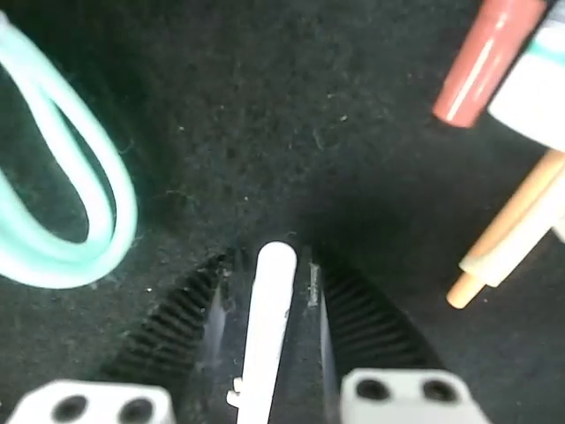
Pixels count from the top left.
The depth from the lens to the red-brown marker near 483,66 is 8 cm.
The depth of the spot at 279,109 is 10 cm.
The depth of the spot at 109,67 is 10 cm.
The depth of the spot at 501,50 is 8 cm.
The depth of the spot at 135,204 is 11 cm.
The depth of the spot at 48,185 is 12 cm.
